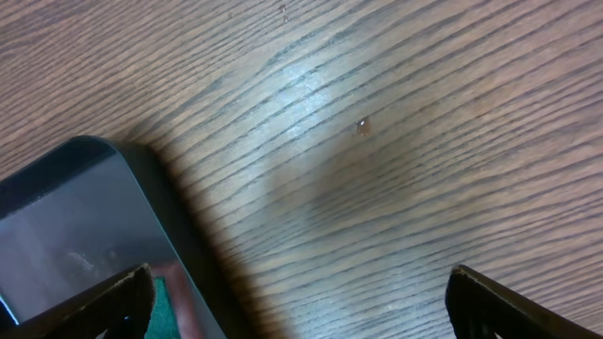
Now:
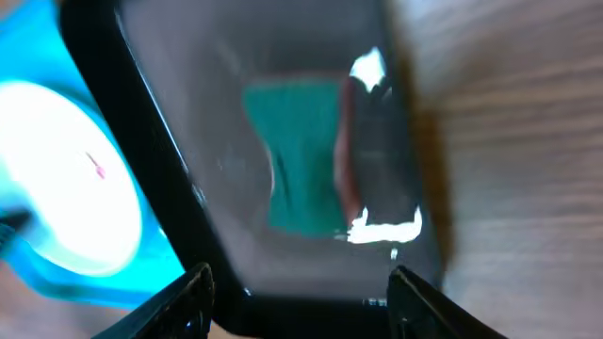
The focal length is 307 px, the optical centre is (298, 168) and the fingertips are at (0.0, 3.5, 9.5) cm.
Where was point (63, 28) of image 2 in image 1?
out of view
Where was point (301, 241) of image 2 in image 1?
out of view
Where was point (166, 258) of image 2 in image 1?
out of view
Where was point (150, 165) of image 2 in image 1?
out of view
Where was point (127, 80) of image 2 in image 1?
out of view
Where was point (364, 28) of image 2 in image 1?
[168, 227]
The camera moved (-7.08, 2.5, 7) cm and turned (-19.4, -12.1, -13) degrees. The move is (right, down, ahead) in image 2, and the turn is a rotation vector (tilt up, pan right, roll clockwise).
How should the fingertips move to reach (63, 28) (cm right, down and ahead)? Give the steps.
In image 1: out of view, so can't triangulate
Depth ≈ 18.2 cm
Right of the camera ≈ -14.1 cm
Down from the camera ≈ -8.4 cm
From the fingertips = (right, down, depth) - fingertips = (-14.1, -8.4, 18.2) - (0.0, 3.5, 9.5) = (-14.1, -11.9, 8.7) cm
Would closing now pinch that exact spot? no
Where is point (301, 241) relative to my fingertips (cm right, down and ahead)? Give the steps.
In image 1: out of view, so can't triangulate
Depth ≈ 23.4 cm
Right of the camera = (x - centre x) × depth / focal length = (301 - 298) × 23.4 / 307 = 0.2 cm
Down from the camera = (y - centre y) × depth / focal length = (241 - 168) × 23.4 / 307 = 5.6 cm
From the fingertips = (right, down, depth) - fingertips = (0.2, 5.6, 23.4) - (0.0, 3.5, 9.5) = (0.2, 2.1, 13.9) cm
Would closing now pinch that exact spot? no
